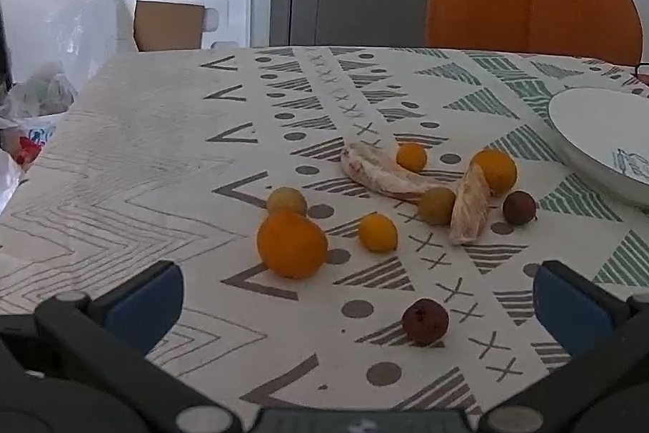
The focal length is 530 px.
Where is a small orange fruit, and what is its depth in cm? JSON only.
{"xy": [293, 247], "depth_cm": 29.6}
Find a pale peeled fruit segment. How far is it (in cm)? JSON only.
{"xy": [471, 208], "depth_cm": 34.9}
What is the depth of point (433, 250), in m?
0.344
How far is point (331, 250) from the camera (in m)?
0.334
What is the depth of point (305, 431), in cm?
5.7
